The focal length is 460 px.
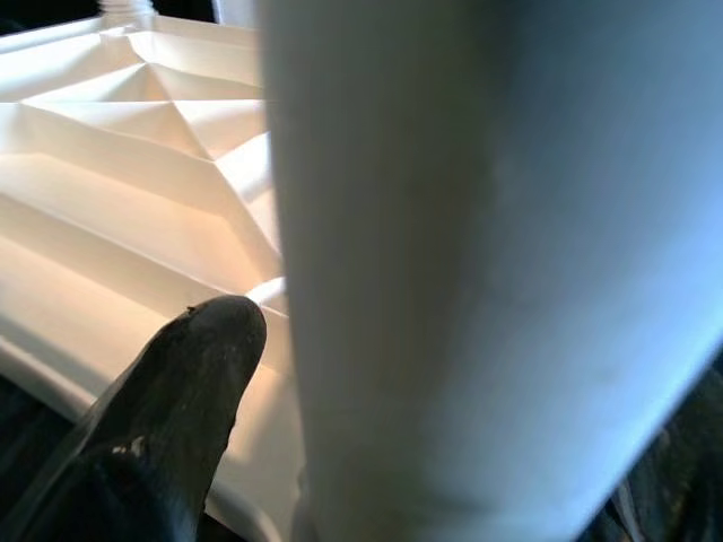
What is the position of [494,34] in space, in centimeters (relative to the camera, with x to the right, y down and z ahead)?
(2.8, -4.9, 9.7)

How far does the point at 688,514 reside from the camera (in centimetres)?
6.3

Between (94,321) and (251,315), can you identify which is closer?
(251,315)

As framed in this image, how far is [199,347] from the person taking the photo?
70 millimetres

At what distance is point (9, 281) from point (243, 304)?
127mm

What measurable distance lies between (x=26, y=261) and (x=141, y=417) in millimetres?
153

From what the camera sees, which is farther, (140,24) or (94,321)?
(140,24)

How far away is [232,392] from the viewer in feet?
0.277

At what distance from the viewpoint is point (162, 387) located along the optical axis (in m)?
0.066

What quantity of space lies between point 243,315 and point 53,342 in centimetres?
9.5

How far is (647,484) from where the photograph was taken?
7.1 cm

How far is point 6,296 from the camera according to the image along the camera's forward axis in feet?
0.522

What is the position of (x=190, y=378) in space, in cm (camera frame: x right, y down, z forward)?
(-2.6, 1.8, 7.0)

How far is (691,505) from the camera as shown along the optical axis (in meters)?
0.062

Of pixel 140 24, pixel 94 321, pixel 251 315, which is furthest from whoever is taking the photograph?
pixel 140 24

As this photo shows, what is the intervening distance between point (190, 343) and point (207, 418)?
1.6 centimetres

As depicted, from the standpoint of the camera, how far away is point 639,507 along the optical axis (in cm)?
7.3

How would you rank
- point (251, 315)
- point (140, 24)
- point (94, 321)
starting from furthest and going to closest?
1. point (140, 24)
2. point (94, 321)
3. point (251, 315)

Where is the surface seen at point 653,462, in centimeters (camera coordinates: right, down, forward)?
(4.5, 3.0, 7.0)

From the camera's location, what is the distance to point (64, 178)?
223 millimetres

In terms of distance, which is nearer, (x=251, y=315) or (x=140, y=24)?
(x=251, y=315)

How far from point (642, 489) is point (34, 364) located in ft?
0.507
